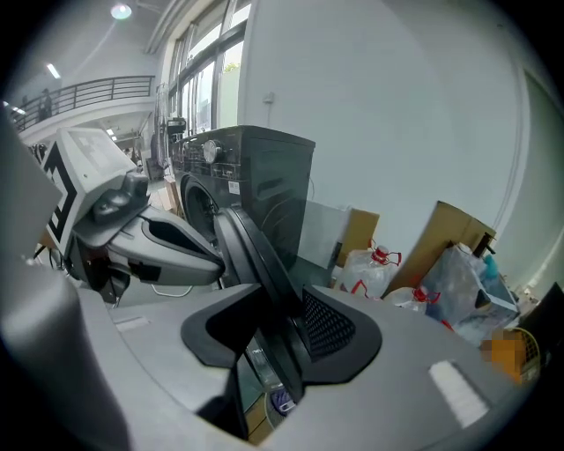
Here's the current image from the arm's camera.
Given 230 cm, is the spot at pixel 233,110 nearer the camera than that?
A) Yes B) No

A)

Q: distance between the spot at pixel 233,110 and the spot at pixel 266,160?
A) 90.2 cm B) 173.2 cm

B)

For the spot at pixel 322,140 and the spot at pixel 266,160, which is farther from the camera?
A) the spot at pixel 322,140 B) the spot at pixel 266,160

A)

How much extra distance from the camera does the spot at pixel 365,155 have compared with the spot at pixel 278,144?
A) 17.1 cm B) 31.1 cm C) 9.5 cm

B)

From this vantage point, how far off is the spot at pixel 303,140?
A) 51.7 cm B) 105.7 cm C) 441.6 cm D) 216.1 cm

A)

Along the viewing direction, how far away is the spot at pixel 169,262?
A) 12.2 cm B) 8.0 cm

B)

